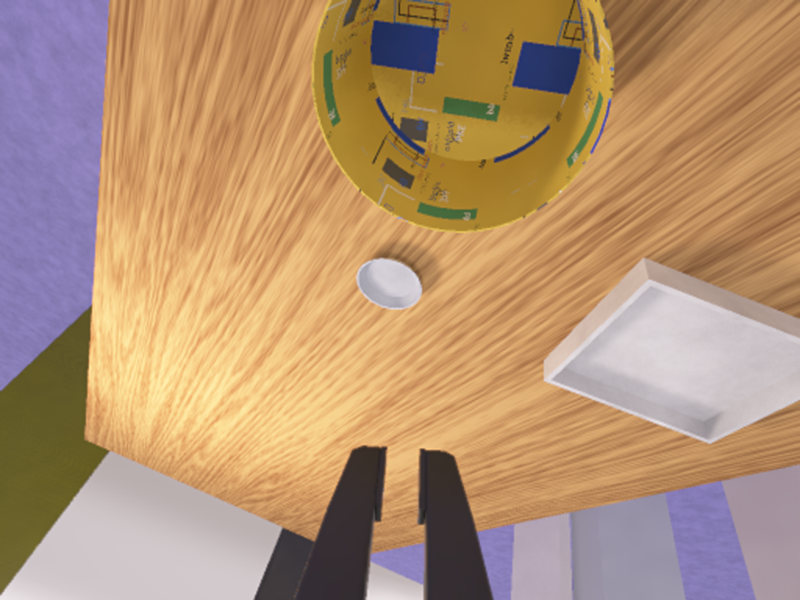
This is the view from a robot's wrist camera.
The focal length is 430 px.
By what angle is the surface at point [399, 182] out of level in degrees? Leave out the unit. 85
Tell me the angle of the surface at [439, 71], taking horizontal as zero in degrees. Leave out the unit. 0
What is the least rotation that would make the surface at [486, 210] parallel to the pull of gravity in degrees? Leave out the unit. 5
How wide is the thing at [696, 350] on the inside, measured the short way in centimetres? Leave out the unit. 13
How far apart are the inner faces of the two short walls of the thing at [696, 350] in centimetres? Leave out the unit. 16
